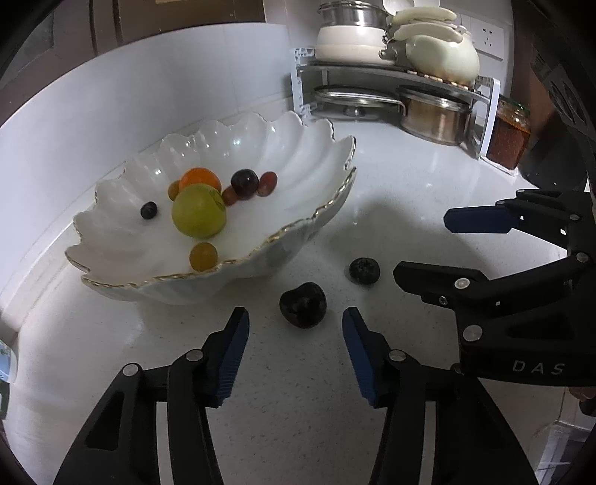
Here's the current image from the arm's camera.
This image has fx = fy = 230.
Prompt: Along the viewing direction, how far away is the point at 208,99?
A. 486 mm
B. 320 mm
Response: B

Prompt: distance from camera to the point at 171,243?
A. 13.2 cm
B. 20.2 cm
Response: B

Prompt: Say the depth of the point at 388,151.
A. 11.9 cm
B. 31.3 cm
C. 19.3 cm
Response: B

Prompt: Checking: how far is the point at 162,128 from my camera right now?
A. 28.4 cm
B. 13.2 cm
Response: A

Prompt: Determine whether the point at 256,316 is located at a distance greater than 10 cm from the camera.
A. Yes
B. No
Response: A

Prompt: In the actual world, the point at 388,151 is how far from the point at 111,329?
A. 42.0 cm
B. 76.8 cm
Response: A

